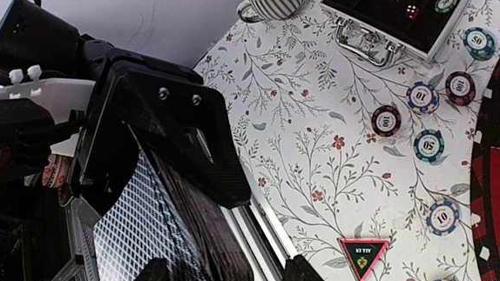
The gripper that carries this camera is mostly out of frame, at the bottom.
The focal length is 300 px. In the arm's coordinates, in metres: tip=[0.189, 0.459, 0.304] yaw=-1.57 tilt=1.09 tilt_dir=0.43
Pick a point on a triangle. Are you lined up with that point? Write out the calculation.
Triangle: pixel (363, 252)
Where the gripper would land if lowered straight down: (226, 270)
Error right in the image ≈ -0.020 m (as if seen from straight overhead; perspective puts the point's pixel right of the landing spot)
Error up in the image ≈ 0.002 m
Image right, in the arm's axes = (cos(yaw), sin(yaw)) = (cos(-1.57), sin(-1.57)) = (0.001, -1.000)
Image up, in the arm's axes = (-sin(yaw), cos(yaw)) = (1.000, 0.001)
Move = error right × image right + error up × image up = -0.020 × (0.001, -1.000) + 0.002 × (1.000, 0.001) = (0.002, 0.020) m
Goal = tip + move = (0.189, 0.459) + (0.002, 0.020) = (0.191, 0.479) m
Length of the move = √(0.002² + 0.020²) = 0.02010 m
Lined up (within 0.02 m)? 0.02010 ≥ 0.02, so no
